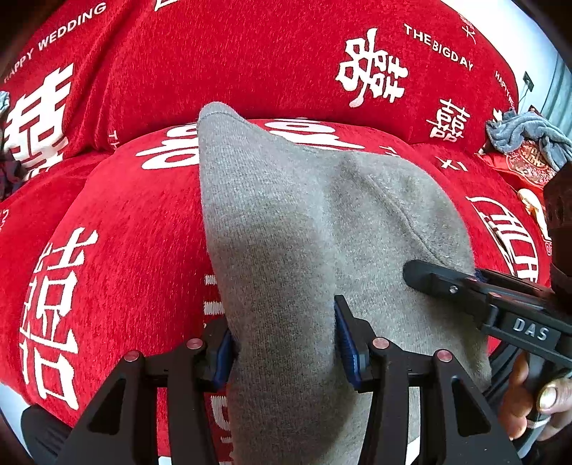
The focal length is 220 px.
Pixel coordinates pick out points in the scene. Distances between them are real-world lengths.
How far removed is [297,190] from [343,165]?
0.089m

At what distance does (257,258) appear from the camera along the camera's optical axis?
0.322ft

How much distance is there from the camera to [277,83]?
1.130ft

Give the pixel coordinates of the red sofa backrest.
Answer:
(250, 54)

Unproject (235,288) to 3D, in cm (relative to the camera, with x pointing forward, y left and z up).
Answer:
(9.4, 2.3, -1.9)

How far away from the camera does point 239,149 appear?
0.137 metres

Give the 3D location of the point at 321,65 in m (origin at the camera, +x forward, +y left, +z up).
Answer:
(0.326, -0.066, 0.352)

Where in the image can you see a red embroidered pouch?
(518, 165)

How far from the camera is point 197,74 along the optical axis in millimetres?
295

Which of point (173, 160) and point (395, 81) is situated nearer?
point (173, 160)

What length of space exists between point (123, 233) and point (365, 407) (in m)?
0.247

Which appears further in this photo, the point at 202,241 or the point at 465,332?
the point at 202,241

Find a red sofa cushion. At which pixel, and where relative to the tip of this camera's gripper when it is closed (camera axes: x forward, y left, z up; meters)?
(125, 233), offset (0.048, 0.164, 0.046)

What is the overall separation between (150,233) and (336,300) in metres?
0.178

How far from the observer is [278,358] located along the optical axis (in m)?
0.081

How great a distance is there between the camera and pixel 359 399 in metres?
0.090

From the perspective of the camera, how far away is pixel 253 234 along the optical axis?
10.2 centimetres

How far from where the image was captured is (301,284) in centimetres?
9.8

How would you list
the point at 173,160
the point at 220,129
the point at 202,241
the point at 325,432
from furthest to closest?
the point at 173,160, the point at 202,241, the point at 220,129, the point at 325,432

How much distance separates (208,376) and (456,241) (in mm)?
174
